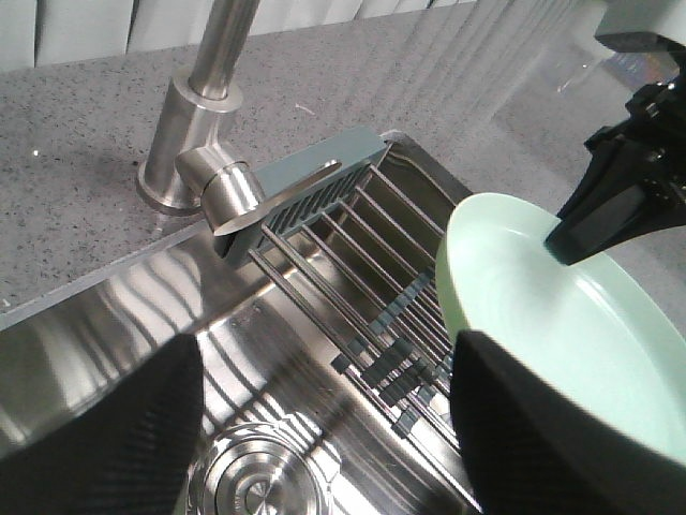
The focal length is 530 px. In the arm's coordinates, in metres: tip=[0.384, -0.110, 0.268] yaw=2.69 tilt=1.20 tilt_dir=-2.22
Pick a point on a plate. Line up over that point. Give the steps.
Plate: pixel (579, 343)
Where the gripper would land: below the image
Error right in the image ≈ 0.208 m
Error up in the image ≈ 0.111 m
Image right, in the arm's axes = (cos(yaw), sin(yaw)) = (cos(2.69), sin(2.69)) = (-0.900, 0.436)
Image up, in the arm's axes = (-sin(yaw), cos(yaw)) = (-0.436, -0.900)
Move = error right · image right + error up · image up = 0.208 · (-0.900, 0.436) + 0.111 · (-0.436, -0.900) = (-0.236, -0.009) m
Goal = tip + move = (0.384, -0.110) + (-0.236, -0.009) = (0.148, -0.119) m
Length of the move = √((-0.236)² + (-0.009)²) = 0.236 m
Already lined up (within 0.02 m)? 0.236 ≥ 0.02, so no
